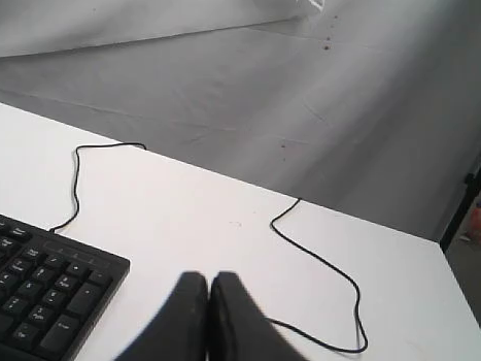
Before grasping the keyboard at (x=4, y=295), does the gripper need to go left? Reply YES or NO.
YES
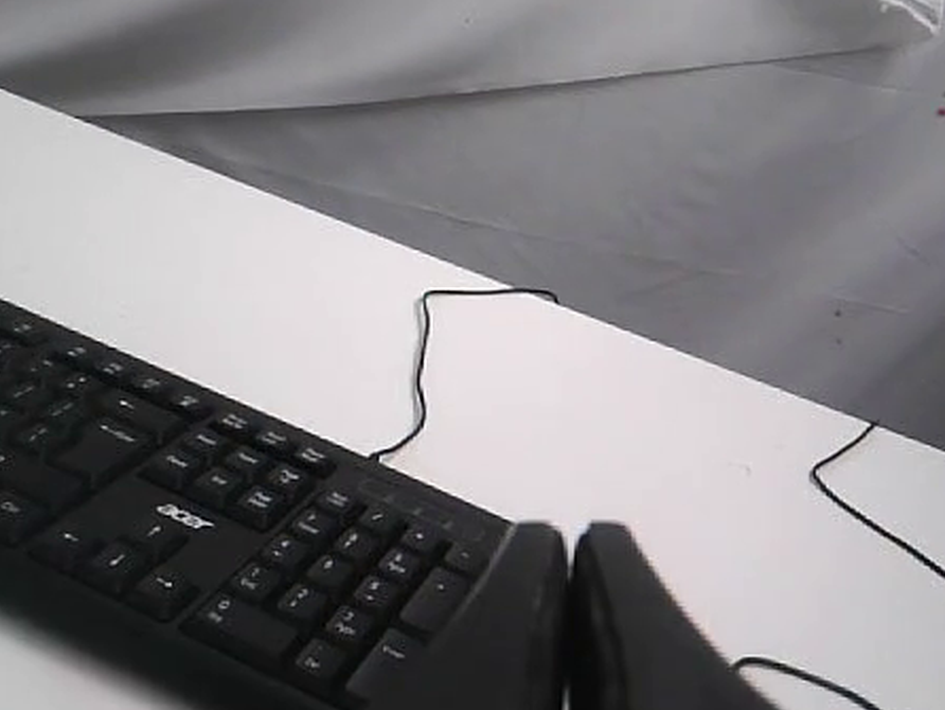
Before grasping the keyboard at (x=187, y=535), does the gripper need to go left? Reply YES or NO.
YES
